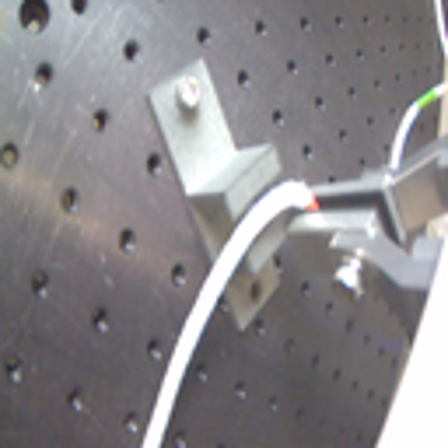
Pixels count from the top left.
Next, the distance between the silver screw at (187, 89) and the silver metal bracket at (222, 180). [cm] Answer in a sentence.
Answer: The straight-line distance between the silver screw at (187, 89) and the silver metal bracket at (222, 180) is 3.1 cm.
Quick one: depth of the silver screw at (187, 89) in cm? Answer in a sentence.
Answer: In camera coordinates, the silver screw at (187, 89) has a depth of 14.1 cm.
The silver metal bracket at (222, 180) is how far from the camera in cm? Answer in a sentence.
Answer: Seen from the camera, the silver metal bracket at (222, 180) lies at a depth of 13.7 cm.
